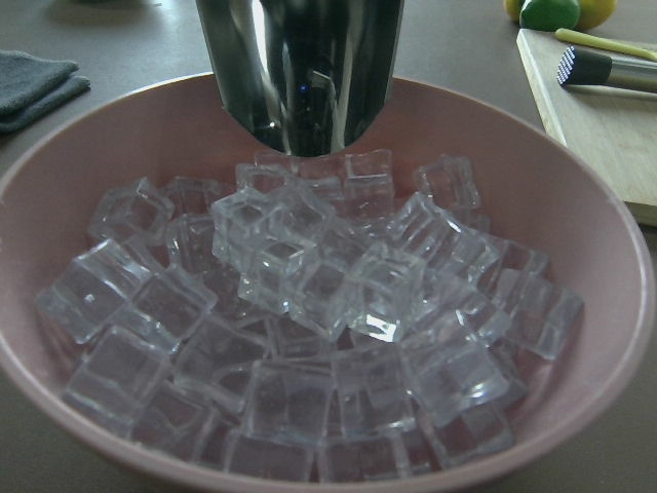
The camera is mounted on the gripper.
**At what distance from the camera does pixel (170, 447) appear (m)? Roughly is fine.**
Somewhere near 0.13 m.

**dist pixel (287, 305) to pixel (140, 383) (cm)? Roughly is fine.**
It comes to 6 cm.

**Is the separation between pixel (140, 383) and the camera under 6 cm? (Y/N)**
N.

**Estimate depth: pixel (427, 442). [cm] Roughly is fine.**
It's roughly 15 cm from the lens.

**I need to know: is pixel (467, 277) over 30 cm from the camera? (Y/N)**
N.

